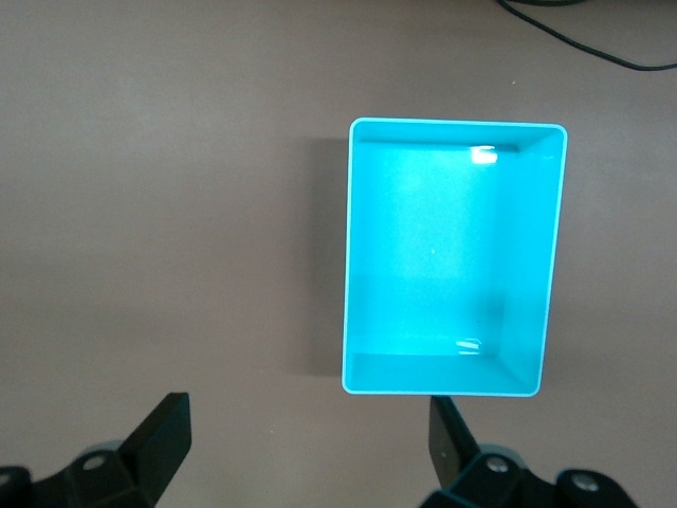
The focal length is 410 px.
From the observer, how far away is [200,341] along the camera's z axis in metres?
0.575

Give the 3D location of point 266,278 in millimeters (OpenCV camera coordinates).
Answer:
(-102, 31, 560)

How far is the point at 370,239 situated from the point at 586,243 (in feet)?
0.965

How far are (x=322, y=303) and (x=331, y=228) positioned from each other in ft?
0.343

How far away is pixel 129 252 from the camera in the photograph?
55.3cm

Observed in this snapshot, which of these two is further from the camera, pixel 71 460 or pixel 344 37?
pixel 71 460

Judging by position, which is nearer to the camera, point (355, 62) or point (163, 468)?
point (163, 468)

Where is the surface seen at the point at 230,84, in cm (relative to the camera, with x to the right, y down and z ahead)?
(-14.0, -21.7, 51.6)

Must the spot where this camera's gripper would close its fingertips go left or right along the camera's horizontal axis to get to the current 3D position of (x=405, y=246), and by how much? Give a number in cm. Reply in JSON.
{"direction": "right", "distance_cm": 9.8}

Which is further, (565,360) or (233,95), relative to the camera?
(565,360)

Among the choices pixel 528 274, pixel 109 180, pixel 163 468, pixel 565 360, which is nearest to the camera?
pixel 163 468

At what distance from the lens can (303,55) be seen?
51.1 centimetres

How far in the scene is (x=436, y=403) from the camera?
0.458 feet

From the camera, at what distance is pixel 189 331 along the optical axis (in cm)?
57.2

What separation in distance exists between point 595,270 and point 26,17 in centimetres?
80.2

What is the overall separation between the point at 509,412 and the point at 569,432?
3.86 inches

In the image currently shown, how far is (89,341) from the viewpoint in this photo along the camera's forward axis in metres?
0.574

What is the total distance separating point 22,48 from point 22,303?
0.333 m

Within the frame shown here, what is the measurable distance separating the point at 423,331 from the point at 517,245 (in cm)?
17.1

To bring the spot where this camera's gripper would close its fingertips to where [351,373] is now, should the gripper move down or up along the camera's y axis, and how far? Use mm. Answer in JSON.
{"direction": "down", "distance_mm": 89}

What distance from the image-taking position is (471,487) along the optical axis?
0.096 metres

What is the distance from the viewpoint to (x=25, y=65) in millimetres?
511

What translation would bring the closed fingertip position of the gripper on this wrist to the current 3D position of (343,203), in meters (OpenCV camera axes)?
(0.014, -0.129, 0.379)

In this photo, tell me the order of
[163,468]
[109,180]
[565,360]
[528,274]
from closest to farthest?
[163,468], [528,274], [109,180], [565,360]

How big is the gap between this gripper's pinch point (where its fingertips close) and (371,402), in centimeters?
45.8

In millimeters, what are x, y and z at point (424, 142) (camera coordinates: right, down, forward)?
(108, -146, 525)

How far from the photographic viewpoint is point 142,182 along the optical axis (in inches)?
21.13
